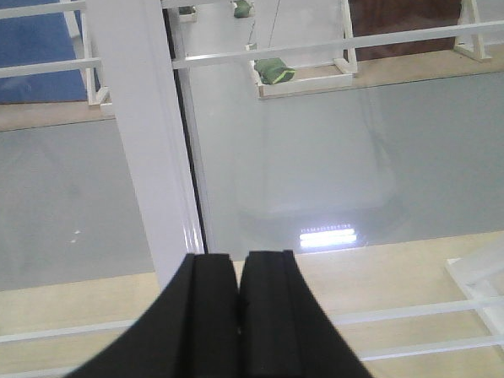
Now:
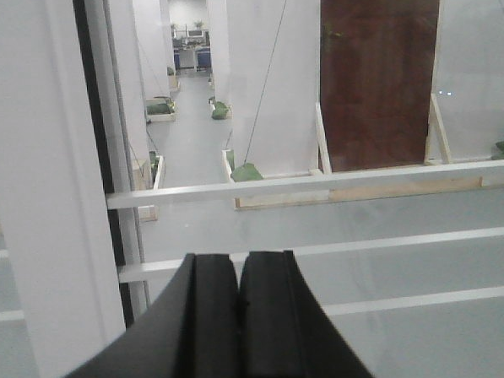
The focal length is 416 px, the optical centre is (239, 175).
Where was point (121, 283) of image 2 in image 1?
[164, 7]
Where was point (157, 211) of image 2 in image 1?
out of view
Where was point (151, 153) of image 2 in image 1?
out of view
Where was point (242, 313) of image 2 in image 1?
on the gripper
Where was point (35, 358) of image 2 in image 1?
[106, 72]
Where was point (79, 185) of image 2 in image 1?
out of view
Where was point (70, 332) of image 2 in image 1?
[129, 50]
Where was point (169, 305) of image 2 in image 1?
on the gripper
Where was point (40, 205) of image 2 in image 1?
out of view
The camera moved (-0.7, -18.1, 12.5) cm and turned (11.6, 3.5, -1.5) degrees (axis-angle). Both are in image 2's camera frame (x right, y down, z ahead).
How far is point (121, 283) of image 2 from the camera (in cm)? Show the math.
Match in image 1: (164, 7)
Lens distortion: small
Without the rotation = (164, 7) rotated by (-11.6, -3.5, 1.5) degrees = (146, 95)
Disparity in y = 95 - 283 = -188 px
Pixels from centre = 95 - 175 = -80 px
Depth = (focal length × move down - pixels from centre × move ahead) / disparity = (416 × (-18.1) - (-80) × 12.5) / (-188) = (-7529.6 - (-1000)) / (-188) = -6529.6 / (-188) = 34.7 cm
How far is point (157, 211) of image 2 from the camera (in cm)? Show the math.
Match in image 1: out of view, so can't triangulate
Depth ≈ 32.9 cm
